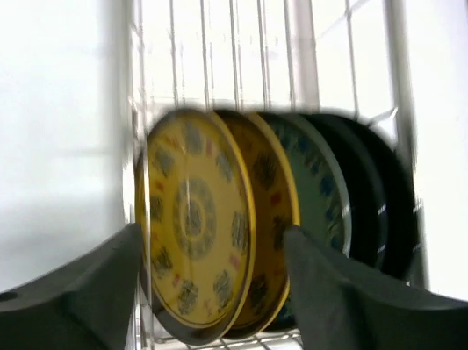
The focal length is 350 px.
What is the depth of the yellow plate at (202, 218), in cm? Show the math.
Actual size ≈ 13.9 cm
Edges: (200, 112), (203, 343)
Apparent size = √((203 - 200)² + (343 - 112)²) = 231 px
Depth = focal length × actual size / apparent size = 350 × 13.9 / 231 = 21.1 cm
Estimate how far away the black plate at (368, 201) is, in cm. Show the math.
Actual size ≈ 9.5 cm
Edges: (332, 115), (381, 267)
Apparent size = √((381 - 332)² + (267 - 115)²) = 160 px
Depth = focal length × actual size / apparent size = 350 × 9.5 / 160 = 20.8 cm
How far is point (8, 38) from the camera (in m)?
0.292
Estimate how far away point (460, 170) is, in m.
0.409
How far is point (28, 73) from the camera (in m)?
0.294
